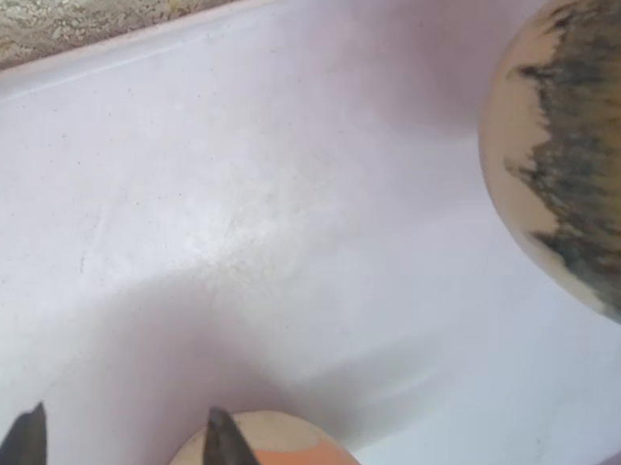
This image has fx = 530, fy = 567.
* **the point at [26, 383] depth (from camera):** 17.5 cm
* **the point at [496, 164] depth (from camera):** 17.6 cm
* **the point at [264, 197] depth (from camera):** 20.4 cm
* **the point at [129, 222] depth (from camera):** 17.8 cm
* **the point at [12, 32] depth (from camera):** 13.9 cm
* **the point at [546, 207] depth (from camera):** 16.6 cm
